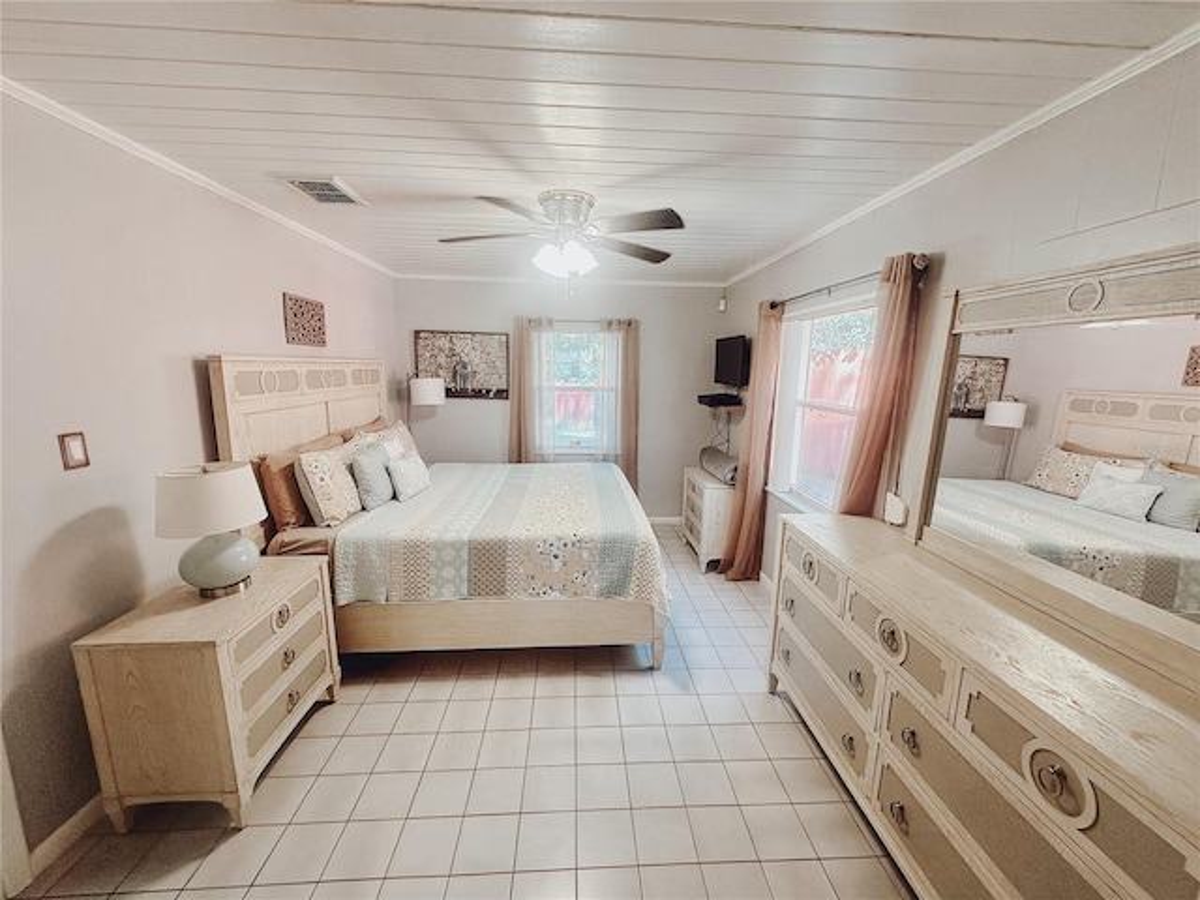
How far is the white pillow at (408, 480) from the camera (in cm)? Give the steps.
Edge pixels: (402, 456), (416, 496)
True size: about 26.5 cm
Size in the image = sqrt((416 - 402)^2 + (496 - 456)^2) = 42 px
Focal length: about 480 px
Distance = focal length * true size / size in the image = 480 * 26.5 / 42 = 302.9 cm
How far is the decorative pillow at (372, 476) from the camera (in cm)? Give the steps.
Edge pixels: (365, 445), (381, 506)
True size: about 36.6 cm
Size in the image = sqrt((381 - 365)^2 + (506 - 445)^2) = 63 px
Distance = focal length * true size / size in the image = 480 * 36.6 / 63 = 278.9 cm
